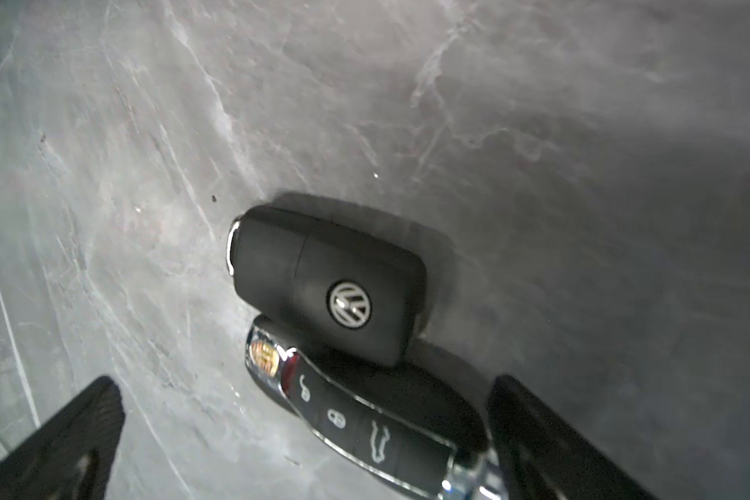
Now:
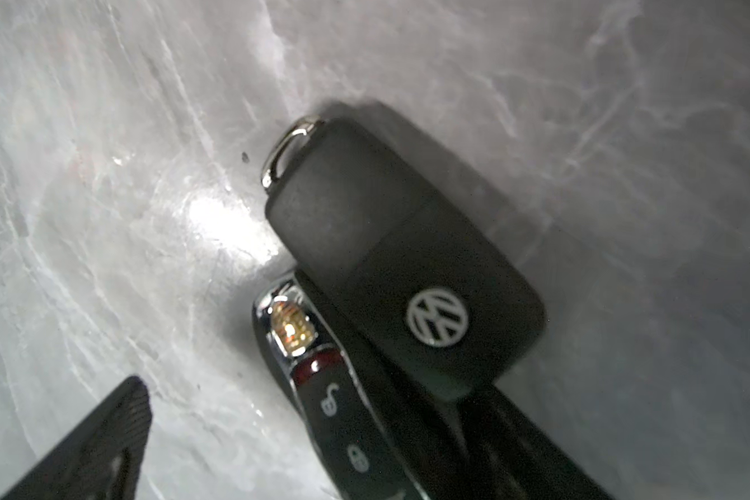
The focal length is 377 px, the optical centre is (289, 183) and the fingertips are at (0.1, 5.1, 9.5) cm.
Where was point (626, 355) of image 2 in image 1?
[480, 326]
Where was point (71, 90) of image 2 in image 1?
[109, 164]
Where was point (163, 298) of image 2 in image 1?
[170, 307]
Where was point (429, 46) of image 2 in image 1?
[316, 110]
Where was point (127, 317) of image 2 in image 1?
[148, 324]
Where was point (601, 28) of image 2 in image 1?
[419, 85]
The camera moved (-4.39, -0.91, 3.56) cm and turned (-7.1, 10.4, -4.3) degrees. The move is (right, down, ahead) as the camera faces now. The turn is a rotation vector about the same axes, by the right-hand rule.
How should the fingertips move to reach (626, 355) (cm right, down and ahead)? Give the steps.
Match in image 1: (480, 326)
Lens distortion: small
Corrected for the turn = (480, 326) rotated by (7.1, -10.4, 4.3) degrees = (387, 277)
Shift in x = 387 - 626 = -239 px
Pixels from centre = 387 - 289 = 98 px
Depth = (focal length × move right - pixels from centre × move ahead) / shift = (377 × (-4.39) - 98 × 3.56) / (-239) = (-1655.03 - 348.88) / (-239) = -2003.91 / (-239) = 8.4 cm
Right of the camera ≈ 7.5 cm
Down from the camera ≈ 3.6 cm
From the fingertips = (right, down, depth) - fingertips = (7.5, 3.6, 8.4) - (0.1, 5.1, 9.5) = (7.4, -1.5, -1.1) cm
If I closed now, would that point be between the fingertips? no
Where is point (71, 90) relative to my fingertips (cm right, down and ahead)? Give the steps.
Match in image 1: (109, 164)
Lens distortion: small
Corrected for the turn = (109, 164) rotated by (7.1, -10.4, 4.3) degrees = (16, 93)
Shift in x = 16 - 71 = -55 px
Pixels from centre = 16 - 289 = -273 px
Depth = (focal length × move right - pixels from centre × move ahead) / shift = (377 × (-4.39) - (-273) × 3.56) / (-55) = (-1655.03 - (-971.88)) / (-55) = -683.15 / (-55) = 12.4 cm
Right of the camera ≈ -7.2 cm
Down from the camera ≈ -2.9 cm
From the fingertips = (right, down, depth) - fingertips = (-7.2, -2.9, 12.4) - (0.1, 5.1, 9.5) = (-7.3, -8.0, 2.9) cm
If I closed now, would that point be between the fingertips? no
